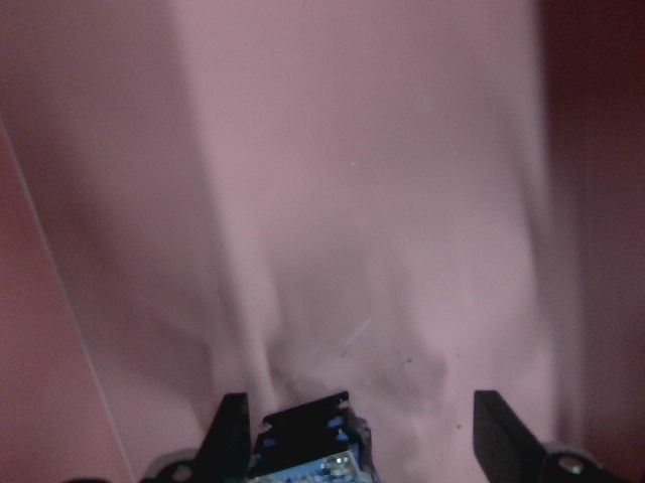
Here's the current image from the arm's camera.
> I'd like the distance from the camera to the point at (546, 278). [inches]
Estimated at 5.9 inches.
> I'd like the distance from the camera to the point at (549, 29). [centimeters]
Around 12.9 centimeters.
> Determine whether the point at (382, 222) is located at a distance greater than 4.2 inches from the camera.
Yes.
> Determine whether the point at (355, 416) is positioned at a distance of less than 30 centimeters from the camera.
Yes.
